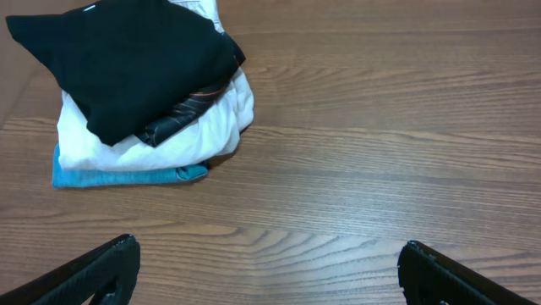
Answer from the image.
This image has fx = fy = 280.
Find the depth of point [191, 40]. Use cm. A rough figure will do.
about 35 cm
Which of the two, point [473, 83] or point [101, 70], is further from the camera?
point [473, 83]
What depth would a depth sensor at the camera report for point [233, 118] (cm)? A rough figure will do.
about 39 cm
